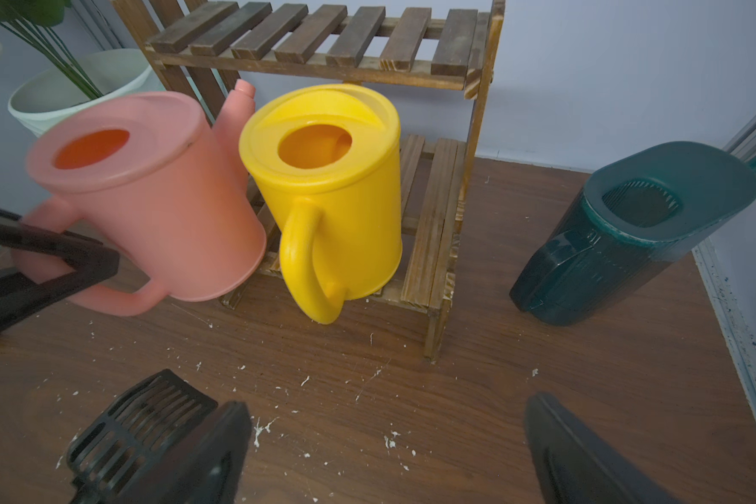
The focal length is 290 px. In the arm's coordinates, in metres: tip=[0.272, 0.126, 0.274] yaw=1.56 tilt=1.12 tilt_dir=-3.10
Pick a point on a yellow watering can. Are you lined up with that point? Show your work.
Yellow watering can: pixel (336, 192)
Where the gripper would land if it went straight down: (406, 463)
Gap right in the image ≈ -0.022 m
Gap up in the image ≈ 0.096 m
Image right, in the arm's axes = (cos(yaw), sin(yaw)) = (cos(1.56), sin(1.56)) = (0.011, 1.000)
Image up, in the arm's axes = (-sin(yaw), cos(yaw)) = (-1.000, 0.011)
Move = gap right · image right + gap up · image up = -0.022 · (0.011, 1.000) + 0.096 · (-1.000, 0.011) = (-0.096, -0.021) m
Goal = tip + move = (0.272, 0.126) + (-0.096, -0.021) = (0.176, 0.105) m
Distance to move = √((-0.096)² + (-0.021)²) = 0.098 m
Lined up (within 0.02 m)? 0.098 ≥ 0.02, so no
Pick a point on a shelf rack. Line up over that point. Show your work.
Shelf rack: pixel (308, 41)
Where the gripper would land if it went straight down: (406, 463)
Gap right in the image ≈ -0.056 m
Gap up in the image ≈ 0.241 m
Image right, in the arm's axes = (cos(yaw), sin(yaw)) = (cos(1.56), sin(1.56)) = (0.011, 1.000)
Image up, in the arm's axes = (-sin(yaw), cos(yaw)) = (-1.000, 0.011)
Move = gap right · image right + gap up · image up = -0.056 · (0.011, 1.000) + 0.241 · (-1.000, 0.011) = (-0.242, -0.053) m
Goal = tip + move = (0.272, 0.126) + (-0.242, -0.053) = (0.030, 0.073) m
Distance to move = √((-0.242)² + (-0.053)²) = 0.248 m
Already lined up (within 0.02 m)? 0.248 ≥ 0.02, so no
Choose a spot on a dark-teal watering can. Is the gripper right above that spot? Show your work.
Dark-teal watering can: pixel (632, 240)
Where the gripper would land if it went straight down: (406, 463)
Gap right in the image ≈ 0.190 m
Gap up in the image ≈ 0.128 m
Image right, in the arm's axes = (cos(yaw), sin(yaw)) = (cos(1.56), sin(1.56)) = (0.011, 1.000)
Image up, in the arm's axes = (-sin(yaw), cos(yaw)) = (-1.000, 0.011)
Move = gap right · image right + gap up · image up = 0.190 · (0.011, 1.000) + 0.128 · (-1.000, 0.011) = (-0.126, 0.191) m
Goal = tip + move = (0.272, 0.126) + (-0.126, 0.191) = (0.146, 0.317) m
Distance to move = √((-0.126)² + 0.191²) = 0.229 m
Lined up (within 0.02 m)? 0.229 ≥ 0.02, so no
